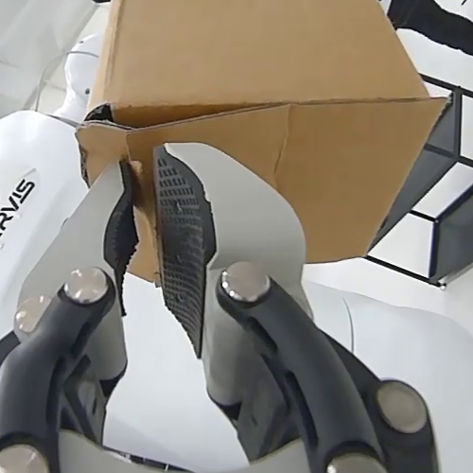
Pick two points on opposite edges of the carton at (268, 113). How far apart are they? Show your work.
Actual size ≈ 11.3 cm
Endpoints: (86, 119), (442, 109)
Size in pixels = √((442 - 86)² + (119 - 109)²) = 356 px
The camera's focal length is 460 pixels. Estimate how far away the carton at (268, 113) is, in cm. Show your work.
Distance = focal length × actual size / size in pixels = 460 × 11.3 / 356 = 14.6 cm
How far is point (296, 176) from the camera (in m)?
0.152
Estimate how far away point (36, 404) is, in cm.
6.9
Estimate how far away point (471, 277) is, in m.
1.803
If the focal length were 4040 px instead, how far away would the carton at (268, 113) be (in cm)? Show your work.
Distance = focal length × actual size / size in pixels = 4040 × 11.3 / 356 = 128.2 cm
